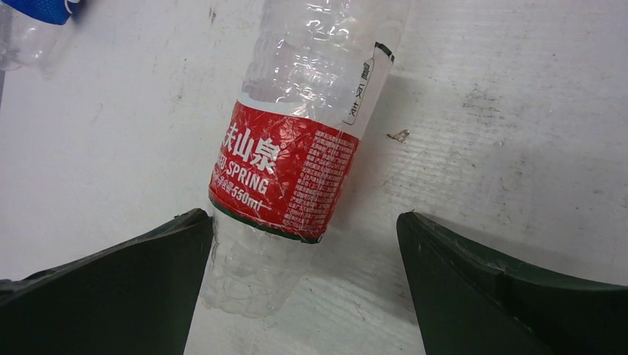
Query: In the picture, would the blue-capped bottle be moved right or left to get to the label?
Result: right
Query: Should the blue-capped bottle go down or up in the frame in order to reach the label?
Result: down
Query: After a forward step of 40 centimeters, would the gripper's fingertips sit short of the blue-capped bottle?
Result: no
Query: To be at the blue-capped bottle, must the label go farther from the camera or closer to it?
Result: farther
